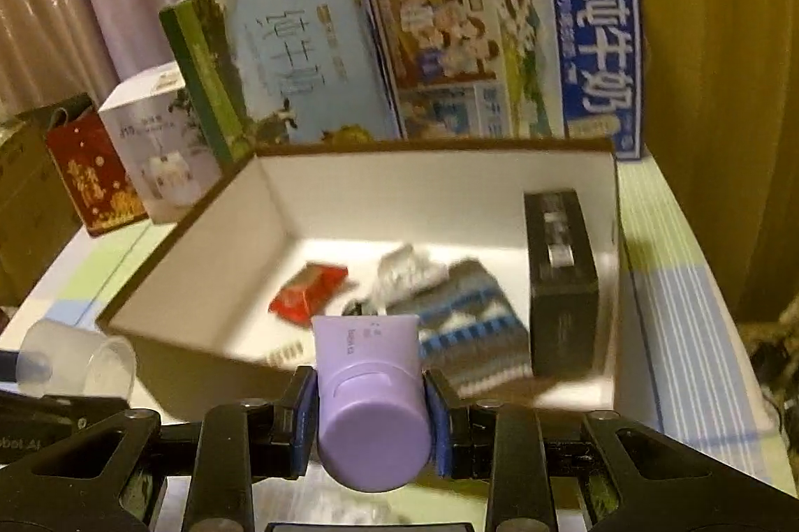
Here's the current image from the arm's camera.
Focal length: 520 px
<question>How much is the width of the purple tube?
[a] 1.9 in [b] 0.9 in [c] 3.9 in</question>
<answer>[b]</answer>
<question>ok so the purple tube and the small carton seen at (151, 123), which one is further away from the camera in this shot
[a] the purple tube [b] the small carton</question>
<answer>[b]</answer>
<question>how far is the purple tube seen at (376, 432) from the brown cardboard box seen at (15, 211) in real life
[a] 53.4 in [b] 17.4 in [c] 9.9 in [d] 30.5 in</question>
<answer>[a]</answer>
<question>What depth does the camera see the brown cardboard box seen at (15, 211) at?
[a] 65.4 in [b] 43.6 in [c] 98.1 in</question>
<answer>[b]</answer>
